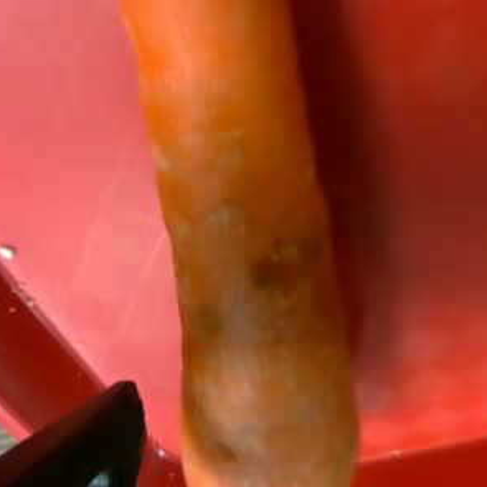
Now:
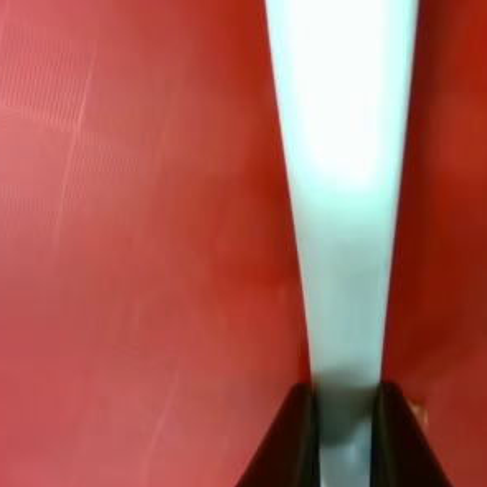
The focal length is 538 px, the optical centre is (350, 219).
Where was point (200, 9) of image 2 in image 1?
out of view
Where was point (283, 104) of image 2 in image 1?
out of view
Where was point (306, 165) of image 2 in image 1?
out of view
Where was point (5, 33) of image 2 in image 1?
out of view
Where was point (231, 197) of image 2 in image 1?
out of view
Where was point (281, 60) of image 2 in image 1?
out of view
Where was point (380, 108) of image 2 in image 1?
out of view
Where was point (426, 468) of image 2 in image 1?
on the gripper
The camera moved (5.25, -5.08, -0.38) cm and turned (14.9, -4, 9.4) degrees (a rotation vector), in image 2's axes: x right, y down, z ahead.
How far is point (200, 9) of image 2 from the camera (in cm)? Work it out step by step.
Match in image 1: out of view, so can't triangulate
Depth by eye ≈ 7.5 cm
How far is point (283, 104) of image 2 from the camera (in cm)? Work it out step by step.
Match in image 1: out of view, so can't triangulate
Depth by eye ≈ 7.8 cm
